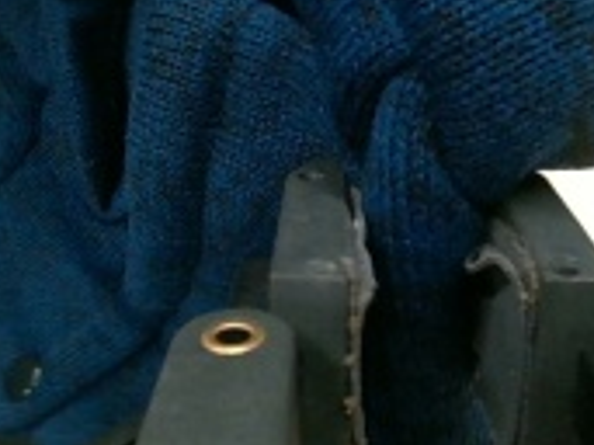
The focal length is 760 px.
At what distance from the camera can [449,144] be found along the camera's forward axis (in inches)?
3.34

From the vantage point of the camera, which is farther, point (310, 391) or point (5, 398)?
point (5, 398)

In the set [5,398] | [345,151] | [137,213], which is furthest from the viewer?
[5,398]

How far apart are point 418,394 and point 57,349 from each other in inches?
5.55

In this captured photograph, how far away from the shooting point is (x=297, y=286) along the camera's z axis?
0.251 ft

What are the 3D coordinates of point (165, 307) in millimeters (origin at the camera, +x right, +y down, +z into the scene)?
(-28, 18, 168)

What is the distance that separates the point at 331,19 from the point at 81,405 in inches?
5.77

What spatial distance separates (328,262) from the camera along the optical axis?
0.079 m

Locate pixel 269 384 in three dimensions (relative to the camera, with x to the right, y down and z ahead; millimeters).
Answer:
(-2, 14, 66)

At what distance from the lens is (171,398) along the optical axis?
6.4 centimetres

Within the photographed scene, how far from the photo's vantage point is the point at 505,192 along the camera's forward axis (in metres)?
0.088

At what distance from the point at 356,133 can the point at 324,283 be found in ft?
0.079

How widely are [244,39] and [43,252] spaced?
133 millimetres

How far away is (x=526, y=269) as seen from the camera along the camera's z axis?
77 millimetres

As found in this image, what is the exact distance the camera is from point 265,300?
84 mm

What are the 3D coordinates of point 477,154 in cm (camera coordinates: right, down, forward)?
(2.1, -0.8, 8.4)

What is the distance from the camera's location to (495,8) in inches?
3.06

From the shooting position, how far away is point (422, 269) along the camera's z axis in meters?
0.090

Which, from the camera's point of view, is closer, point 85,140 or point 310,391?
point 310,391

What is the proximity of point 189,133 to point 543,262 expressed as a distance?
69 millimetres

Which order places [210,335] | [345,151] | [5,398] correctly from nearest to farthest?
1. [210,335]
2. [345,151]
3. [5,398]

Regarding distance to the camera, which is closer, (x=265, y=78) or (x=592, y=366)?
(x=592, y=366)
